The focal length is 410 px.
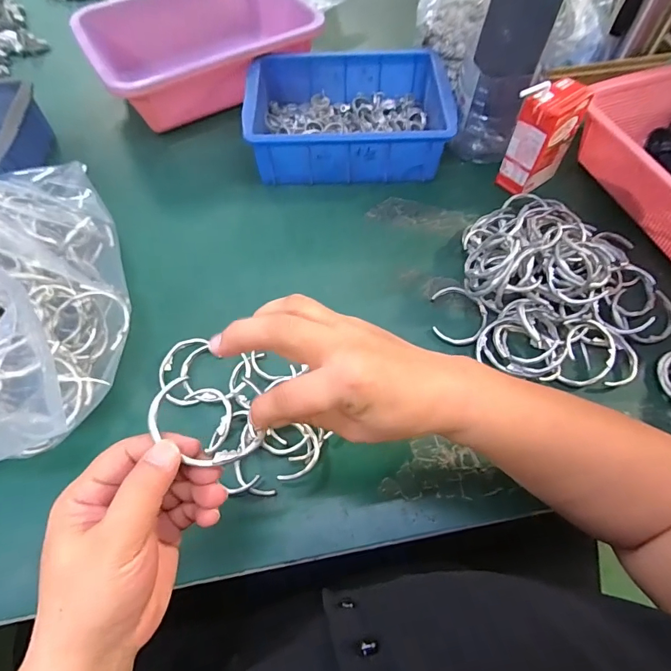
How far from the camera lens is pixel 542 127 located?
423 mm

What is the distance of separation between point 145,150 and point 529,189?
49.8 cm

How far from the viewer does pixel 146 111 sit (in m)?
0.519

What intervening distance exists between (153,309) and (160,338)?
36 millimetres

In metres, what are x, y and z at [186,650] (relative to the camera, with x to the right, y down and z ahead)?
(-0.134, 0.285, 0.371)

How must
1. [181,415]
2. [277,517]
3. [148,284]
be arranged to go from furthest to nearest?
[148,284]
[181,415]
[277,517]

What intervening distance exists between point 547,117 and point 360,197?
0.210 m

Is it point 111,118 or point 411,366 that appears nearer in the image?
point 411,366

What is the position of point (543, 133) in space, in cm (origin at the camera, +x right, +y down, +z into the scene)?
(21.6, -21.0, 42.6)

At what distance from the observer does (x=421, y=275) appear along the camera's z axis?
1.470 ft

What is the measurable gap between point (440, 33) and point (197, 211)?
15.05 inches

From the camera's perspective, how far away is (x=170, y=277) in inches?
17.76

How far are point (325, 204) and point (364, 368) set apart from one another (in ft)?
1.107

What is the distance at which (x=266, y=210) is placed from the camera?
0.495m

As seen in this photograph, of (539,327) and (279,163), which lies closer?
(539,327)

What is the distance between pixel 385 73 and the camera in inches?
21.66

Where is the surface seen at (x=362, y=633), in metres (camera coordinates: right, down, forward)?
(0.014, 0.150, 0.207)

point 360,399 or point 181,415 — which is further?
point 181,415

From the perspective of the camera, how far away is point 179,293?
44.4 centimetres

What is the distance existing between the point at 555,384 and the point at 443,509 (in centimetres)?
16.1

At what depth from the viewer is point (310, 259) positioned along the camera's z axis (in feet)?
1.519

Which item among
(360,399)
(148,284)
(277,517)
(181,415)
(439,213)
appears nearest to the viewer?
(360,399)

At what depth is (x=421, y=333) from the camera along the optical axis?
412 mm
